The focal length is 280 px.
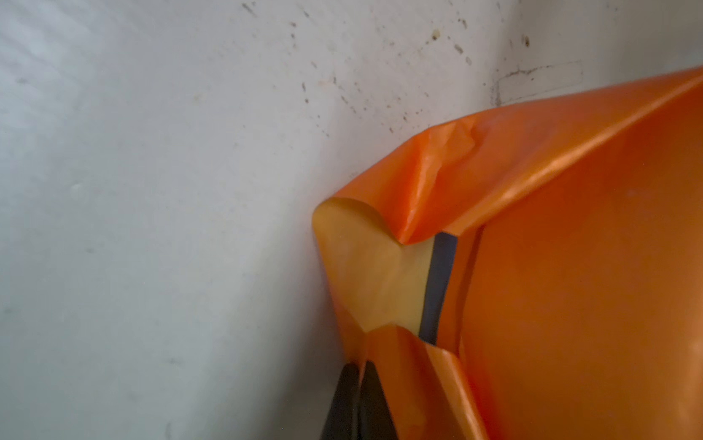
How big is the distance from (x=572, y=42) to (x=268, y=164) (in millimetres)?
187

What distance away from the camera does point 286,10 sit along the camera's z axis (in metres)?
0.083

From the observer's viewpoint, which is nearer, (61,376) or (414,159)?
(61,376)

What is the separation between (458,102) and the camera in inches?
4.72

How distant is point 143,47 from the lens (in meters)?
0.068

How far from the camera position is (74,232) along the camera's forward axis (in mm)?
65

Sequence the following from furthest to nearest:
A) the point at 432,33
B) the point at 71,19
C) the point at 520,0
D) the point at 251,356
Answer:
the point at 520,0, the point at 432,33, the point at 251,356, the point at 71,19

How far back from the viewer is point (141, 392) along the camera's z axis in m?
0.074

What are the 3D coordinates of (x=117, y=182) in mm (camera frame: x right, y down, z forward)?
(-56, -8, 68)

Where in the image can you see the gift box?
(437, 286)

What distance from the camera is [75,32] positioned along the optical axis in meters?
0.063

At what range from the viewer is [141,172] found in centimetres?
7.0

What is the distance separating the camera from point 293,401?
0.096 meters

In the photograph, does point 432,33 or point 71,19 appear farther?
point 432,33

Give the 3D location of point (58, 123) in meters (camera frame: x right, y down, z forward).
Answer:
(-0.064, -0.020, 0.063)

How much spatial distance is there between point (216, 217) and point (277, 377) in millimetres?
52

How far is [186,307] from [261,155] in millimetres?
44

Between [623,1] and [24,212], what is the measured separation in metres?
0.312
